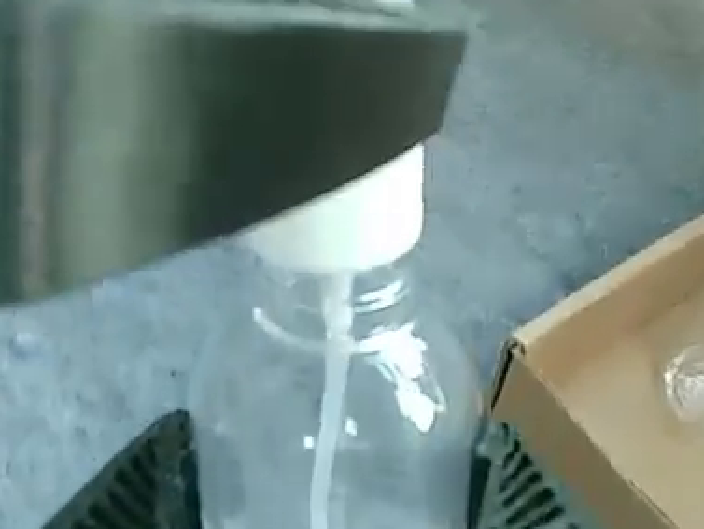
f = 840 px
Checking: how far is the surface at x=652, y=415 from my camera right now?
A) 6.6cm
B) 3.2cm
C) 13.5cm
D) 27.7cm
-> D
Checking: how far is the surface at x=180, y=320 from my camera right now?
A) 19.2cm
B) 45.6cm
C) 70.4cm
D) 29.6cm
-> D
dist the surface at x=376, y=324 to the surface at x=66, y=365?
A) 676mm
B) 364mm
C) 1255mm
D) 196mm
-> D
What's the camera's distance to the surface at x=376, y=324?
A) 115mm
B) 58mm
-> A
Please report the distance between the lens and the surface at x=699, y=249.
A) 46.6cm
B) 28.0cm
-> B
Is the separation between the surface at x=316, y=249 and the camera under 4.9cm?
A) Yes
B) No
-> B
